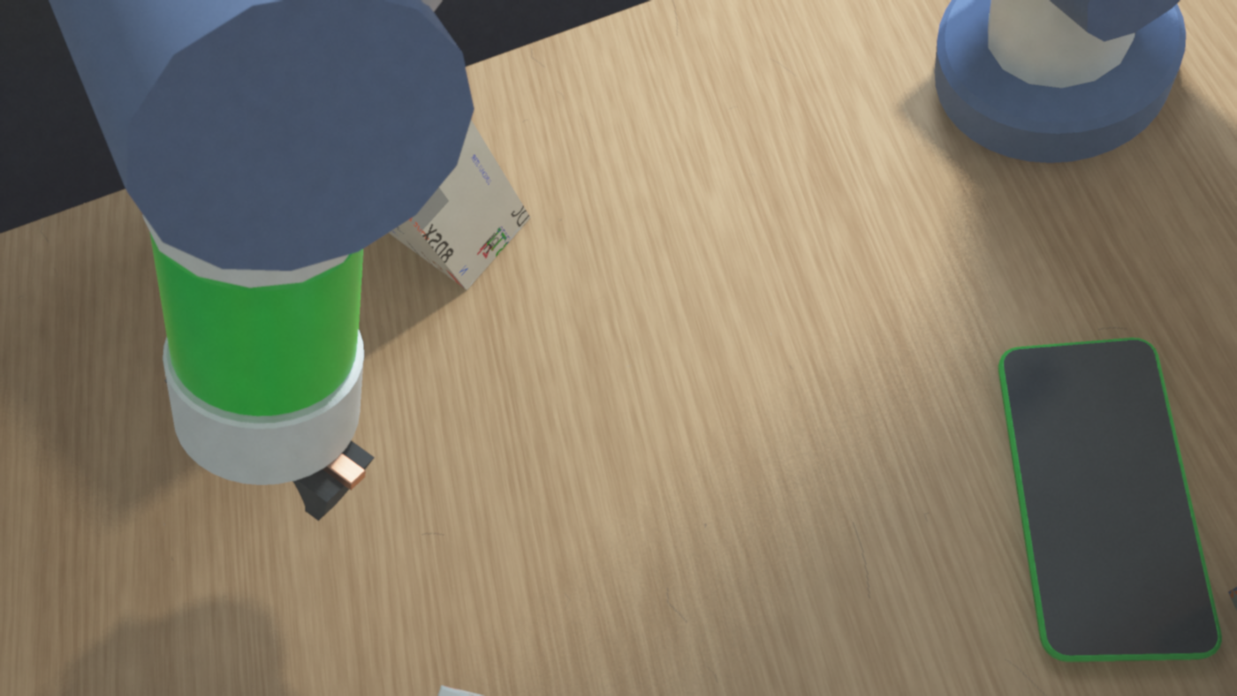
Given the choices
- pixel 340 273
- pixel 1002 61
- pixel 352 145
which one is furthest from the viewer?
pixel 1002 61

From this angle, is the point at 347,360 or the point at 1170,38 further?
the point at 1170,38

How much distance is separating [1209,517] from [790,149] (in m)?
0.287

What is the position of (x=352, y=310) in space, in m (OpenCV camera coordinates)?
(-0.098, -0.014, 0.371)

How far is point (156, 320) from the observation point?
2.123 ft

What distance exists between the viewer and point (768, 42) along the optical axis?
24.45 inches

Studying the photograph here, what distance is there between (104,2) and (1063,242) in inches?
17.91

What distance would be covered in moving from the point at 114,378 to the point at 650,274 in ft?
1.144

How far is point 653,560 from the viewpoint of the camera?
20.05 inches

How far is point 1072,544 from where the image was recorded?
45.9 centimetres

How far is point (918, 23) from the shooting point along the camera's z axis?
0.601 m

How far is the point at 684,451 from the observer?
1.734 feet

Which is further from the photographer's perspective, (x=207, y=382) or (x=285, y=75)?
(x=207, y=382)

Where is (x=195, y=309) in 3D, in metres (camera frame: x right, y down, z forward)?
(-0.142, -0.013, 0.336)

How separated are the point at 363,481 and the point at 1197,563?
41.8cm

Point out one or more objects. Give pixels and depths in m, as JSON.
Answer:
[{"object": "phone", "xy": [1105, 504], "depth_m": 0.462}]

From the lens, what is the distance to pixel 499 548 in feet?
1.742

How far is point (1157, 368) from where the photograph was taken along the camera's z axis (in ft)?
1.577
